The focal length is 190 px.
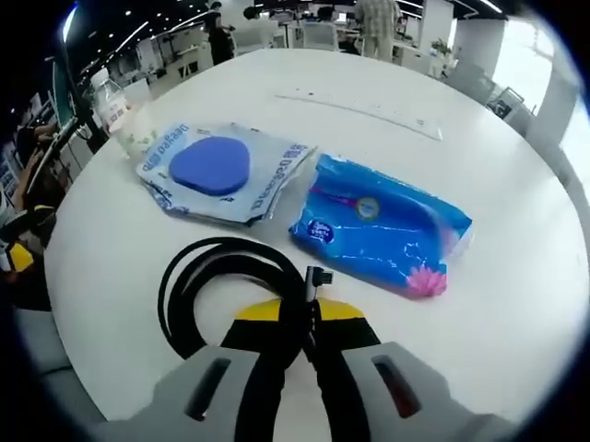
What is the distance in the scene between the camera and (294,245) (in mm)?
149

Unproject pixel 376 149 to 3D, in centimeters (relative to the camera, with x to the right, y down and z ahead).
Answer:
(9.3, -8.3, 21.1)

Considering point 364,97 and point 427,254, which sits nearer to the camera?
point 427,254

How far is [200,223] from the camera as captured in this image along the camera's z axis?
16.2 cm

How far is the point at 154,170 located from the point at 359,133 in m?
0.267

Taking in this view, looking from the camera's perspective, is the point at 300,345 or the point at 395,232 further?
the point at 395,232

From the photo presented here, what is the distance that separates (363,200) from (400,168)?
9.9 cm

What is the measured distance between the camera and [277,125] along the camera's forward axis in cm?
24.0

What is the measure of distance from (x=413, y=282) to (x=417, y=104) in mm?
382

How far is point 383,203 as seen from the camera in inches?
5.17

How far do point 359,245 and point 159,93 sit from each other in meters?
4.861

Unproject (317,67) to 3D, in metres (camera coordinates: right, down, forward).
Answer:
(0.052, -0.415, 0.416)

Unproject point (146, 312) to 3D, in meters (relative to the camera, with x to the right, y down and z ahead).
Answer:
(-0.132, 0.082, 0.115)

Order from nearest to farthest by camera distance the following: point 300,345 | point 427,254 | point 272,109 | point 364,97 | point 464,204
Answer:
point 300,345
point 427,254
point 464,204
point 272,109
point 364,97

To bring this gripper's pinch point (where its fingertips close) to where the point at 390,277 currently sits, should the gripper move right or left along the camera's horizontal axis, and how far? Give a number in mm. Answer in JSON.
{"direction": "right", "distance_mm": 54}

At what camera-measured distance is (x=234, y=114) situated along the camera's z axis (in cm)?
26.8

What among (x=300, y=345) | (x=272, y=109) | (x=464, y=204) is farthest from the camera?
(x=272, y=109)

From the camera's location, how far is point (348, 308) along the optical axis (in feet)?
0.312

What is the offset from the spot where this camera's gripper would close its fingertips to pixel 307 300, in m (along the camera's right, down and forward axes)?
(-0.006, -0.007, -0.020)

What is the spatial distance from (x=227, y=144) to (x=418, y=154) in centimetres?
23.7

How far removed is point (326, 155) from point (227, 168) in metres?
0.102

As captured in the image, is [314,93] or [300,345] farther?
[314,93]

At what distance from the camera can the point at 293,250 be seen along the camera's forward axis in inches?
5.78

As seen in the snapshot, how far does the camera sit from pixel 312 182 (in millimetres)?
138

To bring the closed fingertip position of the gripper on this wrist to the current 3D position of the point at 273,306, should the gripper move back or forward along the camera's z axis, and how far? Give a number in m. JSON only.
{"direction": "back", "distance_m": 0.030}

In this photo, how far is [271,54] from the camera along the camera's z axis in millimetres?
564

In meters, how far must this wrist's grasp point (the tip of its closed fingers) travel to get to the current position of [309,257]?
0.031
